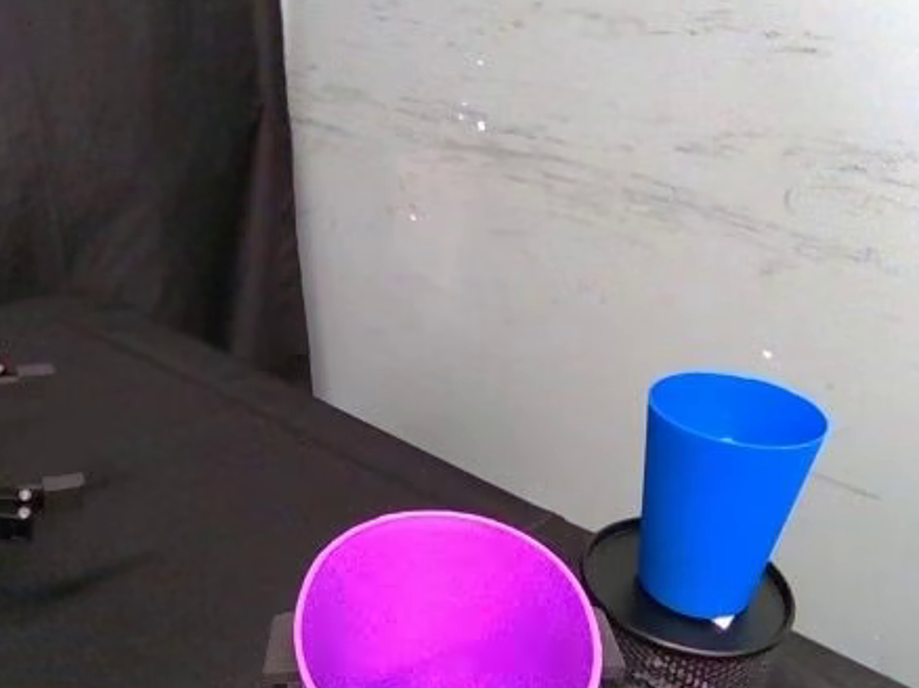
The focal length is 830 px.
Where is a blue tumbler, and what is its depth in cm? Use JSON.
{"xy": [722, 464], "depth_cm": 28.3}
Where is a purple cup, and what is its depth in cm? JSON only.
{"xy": [447, 638], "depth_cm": 16.9}
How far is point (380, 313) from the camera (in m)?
1.011
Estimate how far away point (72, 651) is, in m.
0.419
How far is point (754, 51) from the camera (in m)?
0.623
